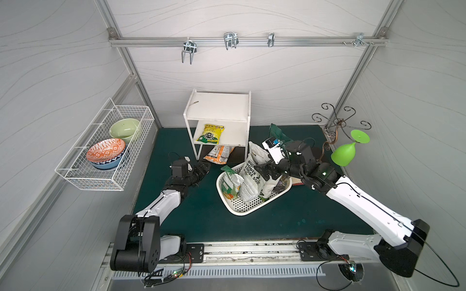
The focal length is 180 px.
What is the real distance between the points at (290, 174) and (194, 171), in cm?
43.6
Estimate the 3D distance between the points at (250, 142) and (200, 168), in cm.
25.7
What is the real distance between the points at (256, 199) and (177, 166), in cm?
44.2
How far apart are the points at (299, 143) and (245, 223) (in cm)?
48.8
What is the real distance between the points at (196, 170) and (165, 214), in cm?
29.3
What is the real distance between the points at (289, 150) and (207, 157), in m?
0.558
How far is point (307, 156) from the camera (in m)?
0.522
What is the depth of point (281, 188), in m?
0.859
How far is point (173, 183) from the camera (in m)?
0.698
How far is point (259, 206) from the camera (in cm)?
79.4
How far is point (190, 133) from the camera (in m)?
0.865
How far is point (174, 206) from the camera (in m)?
0.593
